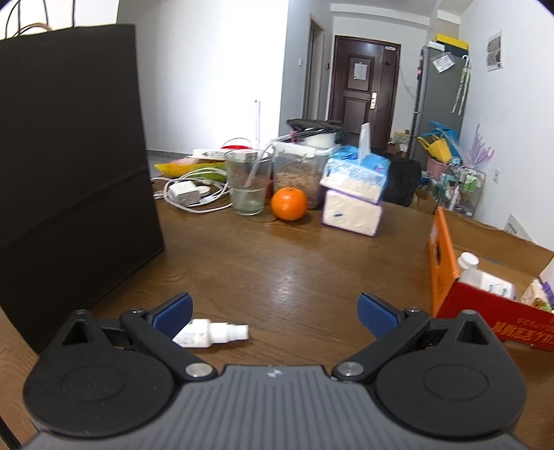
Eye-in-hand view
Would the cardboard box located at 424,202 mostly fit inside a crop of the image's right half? Yes
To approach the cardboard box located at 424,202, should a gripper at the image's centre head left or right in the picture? Right
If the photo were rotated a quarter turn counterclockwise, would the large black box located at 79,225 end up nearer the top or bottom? Bottom
